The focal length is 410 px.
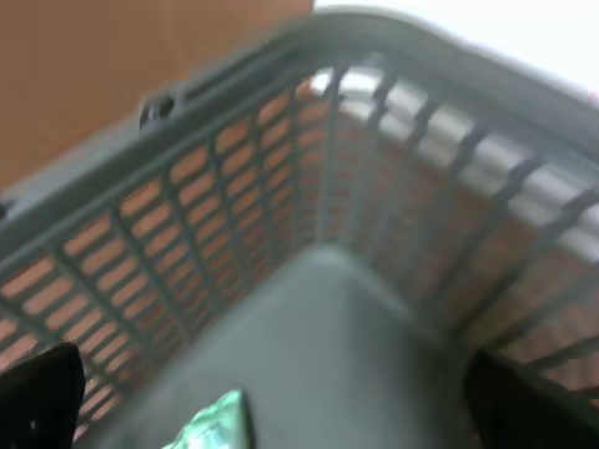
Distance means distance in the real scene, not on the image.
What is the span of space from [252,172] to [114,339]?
0.160m

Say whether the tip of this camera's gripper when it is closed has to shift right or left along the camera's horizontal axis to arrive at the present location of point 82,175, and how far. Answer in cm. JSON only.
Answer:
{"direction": "left", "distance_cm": 10.5}

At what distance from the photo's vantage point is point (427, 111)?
0.903ft

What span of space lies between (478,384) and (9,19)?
41.2cm

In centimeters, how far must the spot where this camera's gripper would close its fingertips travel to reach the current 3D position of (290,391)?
30.0

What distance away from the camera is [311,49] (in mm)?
273

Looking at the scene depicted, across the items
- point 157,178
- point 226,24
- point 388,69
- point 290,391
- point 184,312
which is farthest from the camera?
point 226,24

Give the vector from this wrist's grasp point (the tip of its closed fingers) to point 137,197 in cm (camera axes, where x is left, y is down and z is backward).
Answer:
(8.8, -5.0, -13.9)

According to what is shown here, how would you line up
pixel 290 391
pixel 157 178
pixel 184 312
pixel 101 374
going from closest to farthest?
pixel 157 178 → pixel 101 374 → pixel 184 312 → pixel 290 391

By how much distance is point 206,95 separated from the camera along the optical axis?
23.5 cm

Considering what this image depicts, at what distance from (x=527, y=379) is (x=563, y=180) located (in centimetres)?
20.1

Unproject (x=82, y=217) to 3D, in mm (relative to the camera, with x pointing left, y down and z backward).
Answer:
(118, -4, -213)

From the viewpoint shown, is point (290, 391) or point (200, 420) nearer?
point (200, 420)

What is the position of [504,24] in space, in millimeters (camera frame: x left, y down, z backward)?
(-195, -192, -399)

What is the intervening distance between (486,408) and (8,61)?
42.2 cm

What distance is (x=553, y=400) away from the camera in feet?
0.233

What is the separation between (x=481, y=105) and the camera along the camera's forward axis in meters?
0.250

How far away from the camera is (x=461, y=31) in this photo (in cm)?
43.3

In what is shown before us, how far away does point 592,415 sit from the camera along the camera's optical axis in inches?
2.62

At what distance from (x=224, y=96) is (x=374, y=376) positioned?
28.2cm

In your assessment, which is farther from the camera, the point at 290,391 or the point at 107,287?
the point at 290,391

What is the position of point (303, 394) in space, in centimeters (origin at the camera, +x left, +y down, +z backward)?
(-0.3, 15.5, -36.9)

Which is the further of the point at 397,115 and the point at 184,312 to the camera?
the point at 184,312

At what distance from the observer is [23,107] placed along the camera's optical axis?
0.365 meters

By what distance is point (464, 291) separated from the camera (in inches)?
13.75

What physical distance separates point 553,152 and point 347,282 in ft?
0.779

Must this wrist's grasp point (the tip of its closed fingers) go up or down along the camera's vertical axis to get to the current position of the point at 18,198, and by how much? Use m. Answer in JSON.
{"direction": "up", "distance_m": 0.046}
